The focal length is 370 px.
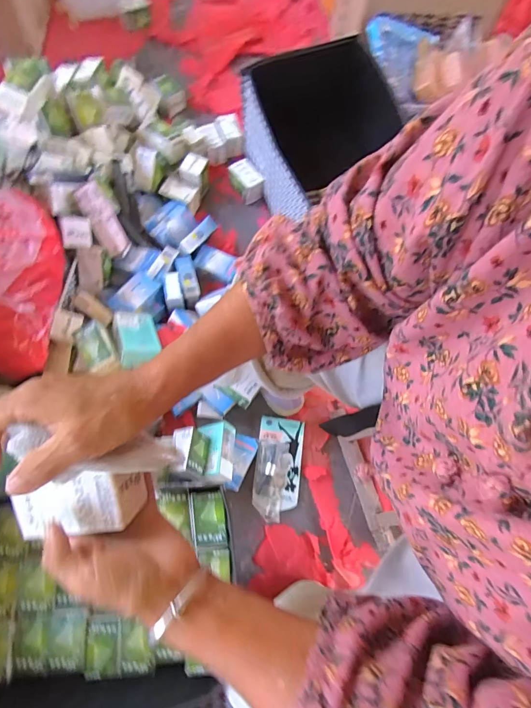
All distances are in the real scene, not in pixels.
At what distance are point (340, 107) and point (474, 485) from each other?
3.405ft

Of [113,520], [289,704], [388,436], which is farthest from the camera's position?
[388,436]

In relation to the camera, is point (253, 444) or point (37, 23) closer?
point (253, 444)

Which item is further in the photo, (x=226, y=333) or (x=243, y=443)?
(x=243, y=443)

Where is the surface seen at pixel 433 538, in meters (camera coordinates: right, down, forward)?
(0.112, 0.127, 0.236)

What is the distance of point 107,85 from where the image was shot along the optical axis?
3.337ft

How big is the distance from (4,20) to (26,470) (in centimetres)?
130.2

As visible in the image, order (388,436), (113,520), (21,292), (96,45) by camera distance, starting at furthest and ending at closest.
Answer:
(96,45), (21,292), (388,436), (113,520)

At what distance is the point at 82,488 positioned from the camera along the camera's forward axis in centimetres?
24.5

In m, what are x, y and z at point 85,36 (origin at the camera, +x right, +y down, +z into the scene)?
(-0.542, -0.910, 1.225)

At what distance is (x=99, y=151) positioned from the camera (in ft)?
2.817

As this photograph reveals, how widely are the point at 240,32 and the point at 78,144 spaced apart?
28.42 inches

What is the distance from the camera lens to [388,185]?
0.254 m

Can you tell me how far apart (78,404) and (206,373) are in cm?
9.4

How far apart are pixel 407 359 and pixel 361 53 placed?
0.936 m

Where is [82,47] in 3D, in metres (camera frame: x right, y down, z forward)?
(-0.558, -0.889, 1.235)

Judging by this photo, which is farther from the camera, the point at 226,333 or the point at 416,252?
the point at 226,333

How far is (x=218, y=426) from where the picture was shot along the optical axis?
2.256 feet

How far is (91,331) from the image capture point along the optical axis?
64.8cm

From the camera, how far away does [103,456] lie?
9.45 inches

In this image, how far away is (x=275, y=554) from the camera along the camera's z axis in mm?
658

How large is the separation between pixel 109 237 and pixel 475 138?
0.715 meters

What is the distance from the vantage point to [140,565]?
22.5 centimetres
